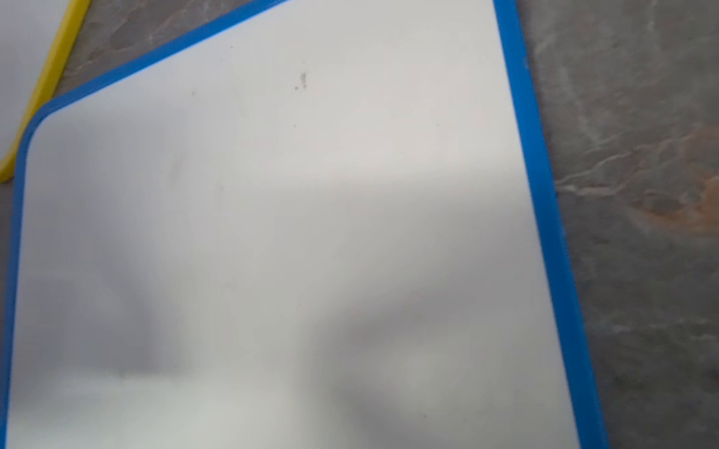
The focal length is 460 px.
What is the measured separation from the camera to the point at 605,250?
0.10m

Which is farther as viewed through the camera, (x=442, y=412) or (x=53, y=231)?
(x=53, y=231)

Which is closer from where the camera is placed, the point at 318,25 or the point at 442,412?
the point at 442,412

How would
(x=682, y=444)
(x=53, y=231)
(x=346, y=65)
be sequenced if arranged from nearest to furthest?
(x=682, y=444) → (x=346, y=65) → (x=53, y=231)

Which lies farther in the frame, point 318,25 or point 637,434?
point 318,25

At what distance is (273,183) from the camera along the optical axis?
15.0 cm

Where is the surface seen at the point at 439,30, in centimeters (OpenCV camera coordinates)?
(2.4, -5.2, 13.3)

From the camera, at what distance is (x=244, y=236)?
0.15 metres

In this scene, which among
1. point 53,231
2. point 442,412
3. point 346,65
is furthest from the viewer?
point 53,231

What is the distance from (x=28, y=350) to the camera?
0.623 feet

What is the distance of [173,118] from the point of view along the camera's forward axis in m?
0.18

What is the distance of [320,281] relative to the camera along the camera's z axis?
13.4 cm

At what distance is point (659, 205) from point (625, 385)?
0.04 metres

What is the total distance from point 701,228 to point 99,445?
189 millimetres

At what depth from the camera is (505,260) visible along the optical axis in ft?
0.36

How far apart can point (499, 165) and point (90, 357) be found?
155 mm

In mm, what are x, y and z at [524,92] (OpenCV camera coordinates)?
(44, -32, 117)

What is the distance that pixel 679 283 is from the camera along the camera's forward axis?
0.302 feet

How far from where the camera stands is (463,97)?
0.12 meters

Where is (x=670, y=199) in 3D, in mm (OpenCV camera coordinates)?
(70, -5, 96)

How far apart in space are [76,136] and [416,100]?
0.15 meters

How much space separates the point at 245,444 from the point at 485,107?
113 mm

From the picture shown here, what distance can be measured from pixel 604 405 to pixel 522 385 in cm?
1.8
